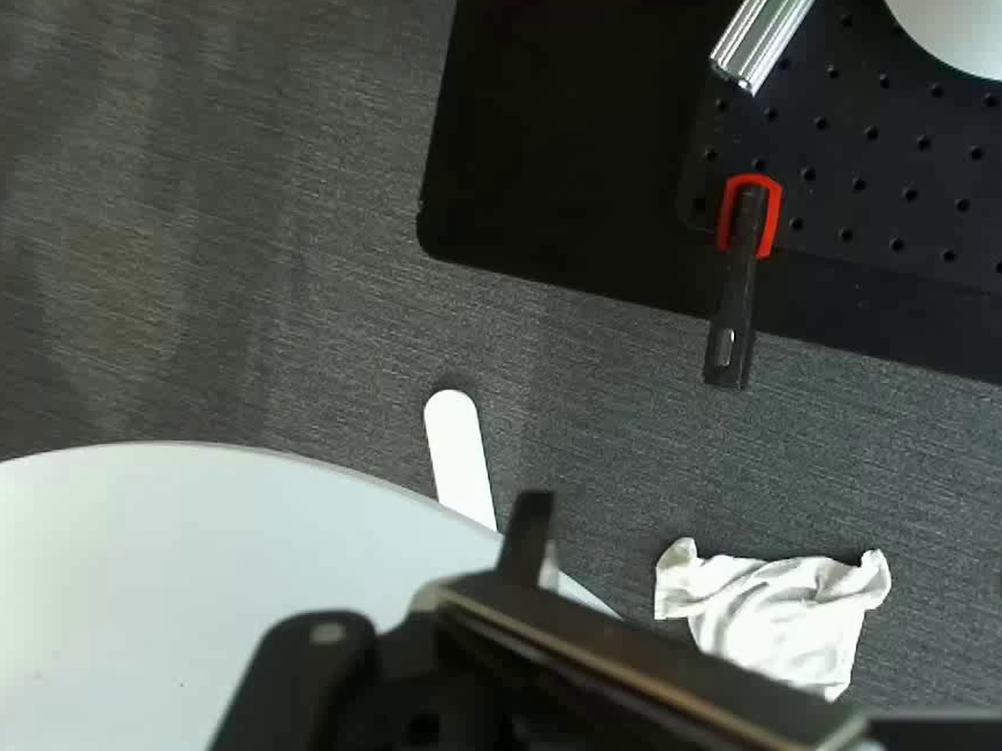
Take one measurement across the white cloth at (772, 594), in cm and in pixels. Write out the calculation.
True span ~ 30.9 cm
Edges: (663, 553), (861, 628)
Span in the image = sqrt((861 - 663)**2 + (628 - 553)**2) = 212 px
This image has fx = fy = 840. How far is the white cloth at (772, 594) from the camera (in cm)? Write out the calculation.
Depth = focal length * true span / span in the image = 840 * 30.9 / 212 = 122.4 cm
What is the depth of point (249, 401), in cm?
140.1
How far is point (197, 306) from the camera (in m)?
1.399
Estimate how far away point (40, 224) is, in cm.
143.9
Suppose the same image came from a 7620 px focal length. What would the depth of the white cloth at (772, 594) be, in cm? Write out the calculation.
Depth = focal length * true span / span in the image = 7620 * 30.9 / 212 = 1110.7 cm
